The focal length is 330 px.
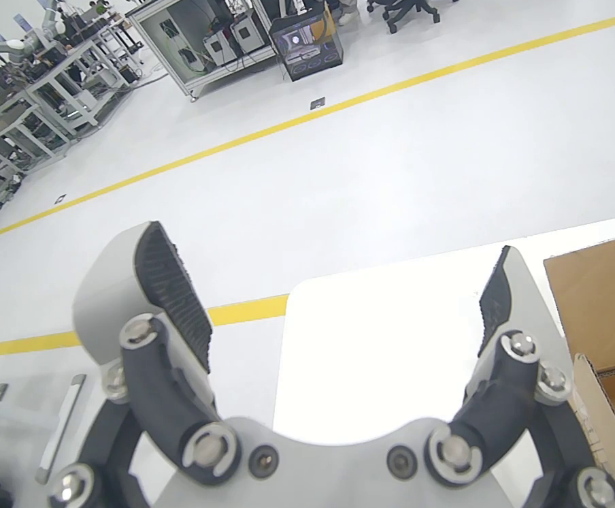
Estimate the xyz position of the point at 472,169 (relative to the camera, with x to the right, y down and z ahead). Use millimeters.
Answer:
(775, -394, 1438)

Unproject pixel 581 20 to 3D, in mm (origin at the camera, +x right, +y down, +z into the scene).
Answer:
(1726, -1477, 1709)

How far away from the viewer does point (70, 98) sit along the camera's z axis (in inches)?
154.61

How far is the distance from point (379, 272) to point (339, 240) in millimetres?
903

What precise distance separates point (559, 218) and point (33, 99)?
5.426 metres

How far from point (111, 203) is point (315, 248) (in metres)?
2.077

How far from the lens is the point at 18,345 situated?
2.158 metres

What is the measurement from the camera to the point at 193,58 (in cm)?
308.2

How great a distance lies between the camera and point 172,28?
9.559 feet

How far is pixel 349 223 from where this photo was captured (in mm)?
1573

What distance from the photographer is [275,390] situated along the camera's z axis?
1.269 metres

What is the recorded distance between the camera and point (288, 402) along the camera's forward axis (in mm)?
577

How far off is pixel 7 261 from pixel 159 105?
2.135m

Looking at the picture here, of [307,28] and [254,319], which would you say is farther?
[307,28]

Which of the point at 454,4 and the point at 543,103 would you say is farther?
the point at 454,4

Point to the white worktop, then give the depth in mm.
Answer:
(348, 360), 570 mm

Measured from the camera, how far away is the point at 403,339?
1.799 ft
